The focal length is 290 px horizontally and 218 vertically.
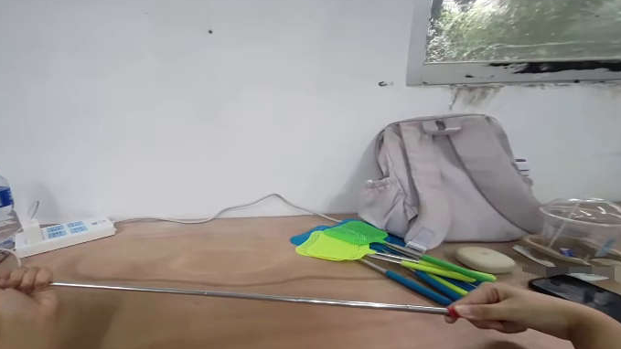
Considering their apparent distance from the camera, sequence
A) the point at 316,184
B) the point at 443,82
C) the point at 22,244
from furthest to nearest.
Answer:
1. the point at 443,82
2. the point at 316,184
3. the point at 22,244

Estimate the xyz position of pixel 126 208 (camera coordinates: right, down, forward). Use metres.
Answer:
(-0.467, 0.118, 0.658)

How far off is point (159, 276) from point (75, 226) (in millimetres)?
308

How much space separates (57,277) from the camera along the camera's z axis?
1.370ft

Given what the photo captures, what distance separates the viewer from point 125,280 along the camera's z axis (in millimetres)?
434

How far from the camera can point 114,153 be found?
60.1cm

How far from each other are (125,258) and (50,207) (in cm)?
34.1

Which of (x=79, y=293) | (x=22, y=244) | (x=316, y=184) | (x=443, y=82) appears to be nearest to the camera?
(x=79, y=293)

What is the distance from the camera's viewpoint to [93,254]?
0.492 metres

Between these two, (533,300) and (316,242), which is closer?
(533,300)

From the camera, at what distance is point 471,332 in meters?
0.453

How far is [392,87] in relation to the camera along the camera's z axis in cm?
79.0

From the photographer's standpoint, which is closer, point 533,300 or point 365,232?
point 533,300

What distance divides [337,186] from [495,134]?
1.185 feet

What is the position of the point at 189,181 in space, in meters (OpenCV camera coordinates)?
(-0.303, 0.026, 0.686)

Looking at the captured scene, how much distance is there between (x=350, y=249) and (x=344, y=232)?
6.8cm

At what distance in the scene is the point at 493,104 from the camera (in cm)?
90.6

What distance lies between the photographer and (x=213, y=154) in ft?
2.244

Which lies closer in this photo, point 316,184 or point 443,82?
point 316,184

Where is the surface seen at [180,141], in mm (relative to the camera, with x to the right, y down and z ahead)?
(-311, -105, 649)

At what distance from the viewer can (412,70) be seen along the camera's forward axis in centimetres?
82.7

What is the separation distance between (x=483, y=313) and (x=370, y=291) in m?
0.149

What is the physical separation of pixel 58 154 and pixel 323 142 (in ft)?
2.169
